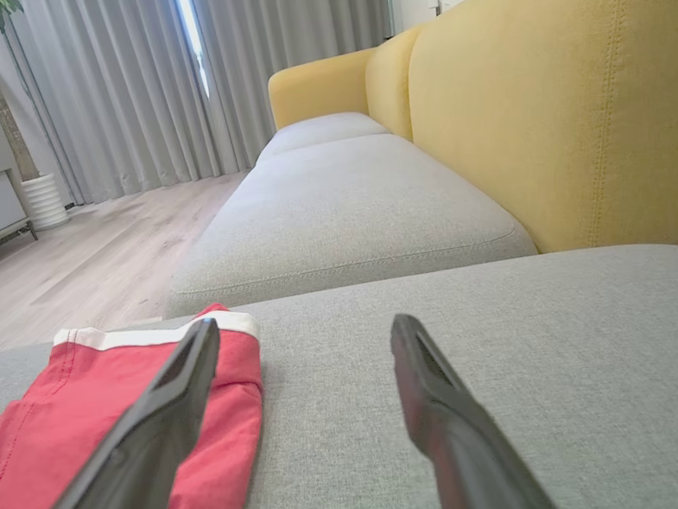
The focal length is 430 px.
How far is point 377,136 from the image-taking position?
4.792 ft

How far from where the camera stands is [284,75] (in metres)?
2.73

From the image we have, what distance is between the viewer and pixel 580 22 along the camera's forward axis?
0.52 metres

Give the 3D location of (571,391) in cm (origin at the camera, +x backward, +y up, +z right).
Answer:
(-24.9, -7.9, 13.4)

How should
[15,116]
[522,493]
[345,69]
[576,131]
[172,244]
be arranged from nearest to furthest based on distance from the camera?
[522,493]
[576,131]
[172,244]
[345,69]
[15,116]

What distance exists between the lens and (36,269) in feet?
6.82

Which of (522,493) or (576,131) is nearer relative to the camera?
(522,493)

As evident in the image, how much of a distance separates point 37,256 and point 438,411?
284.2 centimetres

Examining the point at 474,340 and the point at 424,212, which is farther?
the point at 424,212

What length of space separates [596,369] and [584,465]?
0.08 m

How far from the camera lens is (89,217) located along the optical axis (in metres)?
3.12

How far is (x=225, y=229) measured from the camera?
0.77 metres

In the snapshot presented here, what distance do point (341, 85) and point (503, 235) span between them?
2.30 metres

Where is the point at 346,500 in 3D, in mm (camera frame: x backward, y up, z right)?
(-197, -120, 4)

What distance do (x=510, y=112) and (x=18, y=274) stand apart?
236.2 centimetres

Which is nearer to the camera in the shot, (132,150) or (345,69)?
(345,69)

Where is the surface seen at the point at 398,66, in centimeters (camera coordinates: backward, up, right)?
(-162.1, 67.0, 20.9)

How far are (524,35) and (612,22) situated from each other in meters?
0.17

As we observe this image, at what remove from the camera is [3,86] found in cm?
302.9

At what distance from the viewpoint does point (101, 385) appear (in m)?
0.26

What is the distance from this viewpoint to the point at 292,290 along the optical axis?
59.4 cm

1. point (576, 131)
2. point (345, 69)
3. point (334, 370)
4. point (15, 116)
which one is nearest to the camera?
point (334, 370)

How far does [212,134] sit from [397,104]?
2370 millimetres
